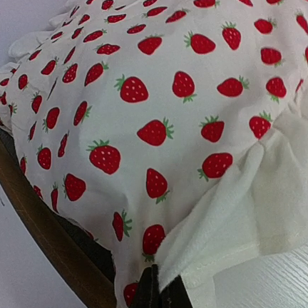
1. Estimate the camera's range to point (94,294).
Somewhere near 15.0 cm.
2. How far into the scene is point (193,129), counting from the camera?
Point (193,129) sits about 14.6 cm away.
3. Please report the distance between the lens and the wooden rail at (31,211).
19.8 cm, roughly.
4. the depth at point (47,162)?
Around 16.1 cm.
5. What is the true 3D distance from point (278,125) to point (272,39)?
Approximately 6.8 cm.
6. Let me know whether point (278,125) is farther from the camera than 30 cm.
No
